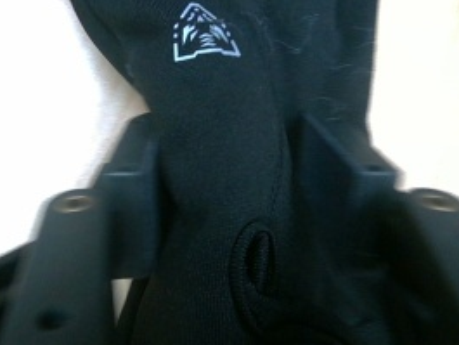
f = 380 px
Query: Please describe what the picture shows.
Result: The picture shows a dark fabric item bearing a small printed logo, positioned between the two dark jaws of a gripper above a pale surface.
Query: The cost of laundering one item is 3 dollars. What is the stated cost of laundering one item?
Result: The stated cost of laundering one item is 3 dollars.
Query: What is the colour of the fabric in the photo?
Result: The fabric is black.
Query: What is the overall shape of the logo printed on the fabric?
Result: The logo is roughly triangular.
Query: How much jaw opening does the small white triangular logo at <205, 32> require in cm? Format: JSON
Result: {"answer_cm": 1.4}
